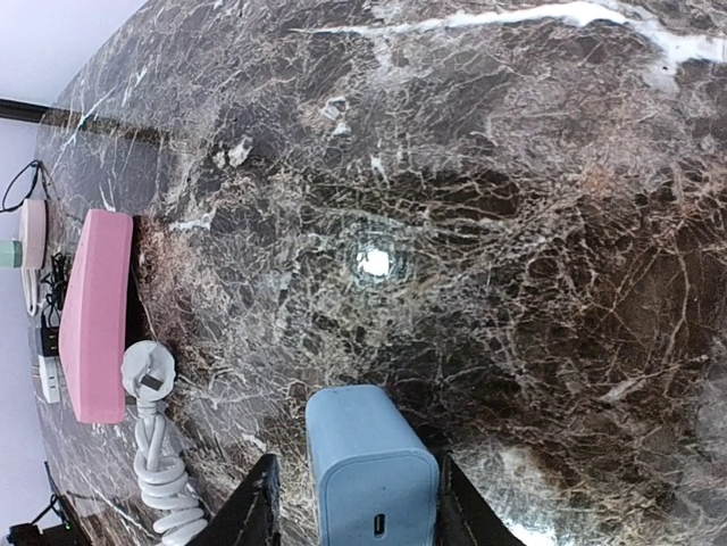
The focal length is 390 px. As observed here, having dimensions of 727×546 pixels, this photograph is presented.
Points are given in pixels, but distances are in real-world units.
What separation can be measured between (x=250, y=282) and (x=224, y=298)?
0.02 meters

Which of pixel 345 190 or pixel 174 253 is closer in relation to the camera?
pixel 345 190

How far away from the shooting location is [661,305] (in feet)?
0.26

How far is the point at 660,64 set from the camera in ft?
0.24

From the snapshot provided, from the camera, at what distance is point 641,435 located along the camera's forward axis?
0.08m

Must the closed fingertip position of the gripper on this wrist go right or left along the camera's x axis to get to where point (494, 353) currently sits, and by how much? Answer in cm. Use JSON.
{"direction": "right", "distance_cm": 4.0}

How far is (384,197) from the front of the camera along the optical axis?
0.408 feet

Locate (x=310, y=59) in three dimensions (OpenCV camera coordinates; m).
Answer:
(-0.017, -0.087, 0.142)

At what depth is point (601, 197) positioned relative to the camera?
0.09m

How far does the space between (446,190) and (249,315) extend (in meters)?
0.10

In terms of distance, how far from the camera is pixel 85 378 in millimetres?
185

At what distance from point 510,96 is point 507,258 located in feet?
0.16

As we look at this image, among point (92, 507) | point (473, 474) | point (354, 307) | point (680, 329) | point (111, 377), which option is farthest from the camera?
point (92, 507)

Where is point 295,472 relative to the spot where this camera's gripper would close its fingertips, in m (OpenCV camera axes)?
(-0.025, 0.032, 0.056)

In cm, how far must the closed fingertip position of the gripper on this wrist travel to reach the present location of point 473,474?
4.1

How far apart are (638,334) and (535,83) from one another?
0.07m

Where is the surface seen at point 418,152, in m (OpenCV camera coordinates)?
(0.021, -0.038, 0.117)

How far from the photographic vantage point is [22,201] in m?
0.52

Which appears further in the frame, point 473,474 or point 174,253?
point 174,253

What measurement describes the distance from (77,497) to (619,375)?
2.173ft

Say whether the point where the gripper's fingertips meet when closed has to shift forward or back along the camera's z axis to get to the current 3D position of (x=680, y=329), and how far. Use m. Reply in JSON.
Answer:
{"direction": "back", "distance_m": 0.019}

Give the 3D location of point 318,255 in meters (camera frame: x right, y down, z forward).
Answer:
(-0.012, -0.007, 0.140)

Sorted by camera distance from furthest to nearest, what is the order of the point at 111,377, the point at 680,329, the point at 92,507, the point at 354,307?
the point at 92,507, the point at 111,377, the point at 354,307, the point at 680,329

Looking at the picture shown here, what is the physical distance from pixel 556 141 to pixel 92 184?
0.35 m

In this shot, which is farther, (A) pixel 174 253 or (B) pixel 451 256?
(A) pixel 174 253

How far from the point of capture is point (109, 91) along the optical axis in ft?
0.91

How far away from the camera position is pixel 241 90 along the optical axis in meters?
0.17
